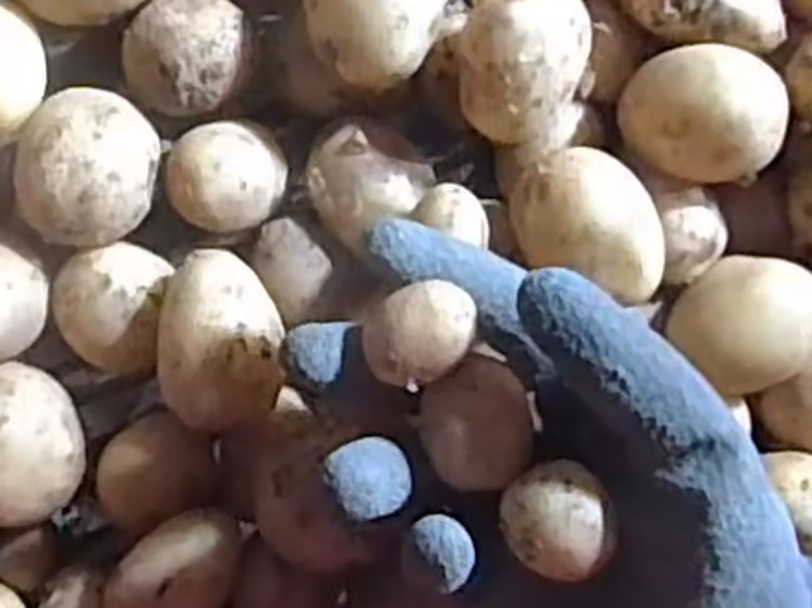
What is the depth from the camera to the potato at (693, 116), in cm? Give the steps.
Edges: (616, 116), (790, 116)
True size across the view ≈ 6.0 cm
Apparent size = 790 - 616 = 174 px
Focal length ≈ 1040 px
Distance from the camera = focal length * true size / apparent size = 1040 * 6.0 / 174 = 35.9 cm
